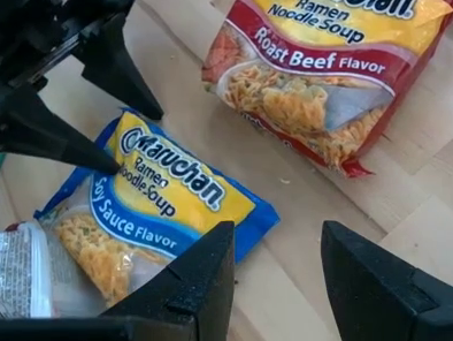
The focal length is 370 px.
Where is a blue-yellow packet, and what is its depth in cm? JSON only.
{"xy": [129, 218], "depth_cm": 22.4}
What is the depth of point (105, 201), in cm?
23.5
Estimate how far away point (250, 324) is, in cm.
21.5
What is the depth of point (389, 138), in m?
0.213
